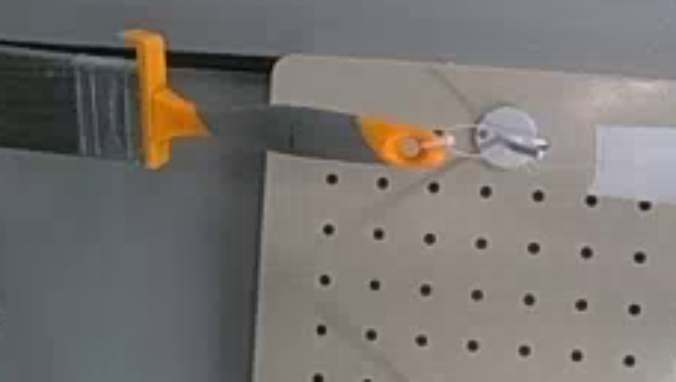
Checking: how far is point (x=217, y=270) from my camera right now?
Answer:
Somewhere near 409 mm.
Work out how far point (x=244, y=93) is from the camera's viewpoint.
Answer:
The camera is 388 mm from point (x=244, y=93).
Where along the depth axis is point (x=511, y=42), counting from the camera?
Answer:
I'd estimate 357 mm.
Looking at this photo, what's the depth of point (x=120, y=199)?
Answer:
It's roughly 421 mm from the lens.
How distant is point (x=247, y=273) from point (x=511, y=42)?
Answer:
The distance is about 210 mm.
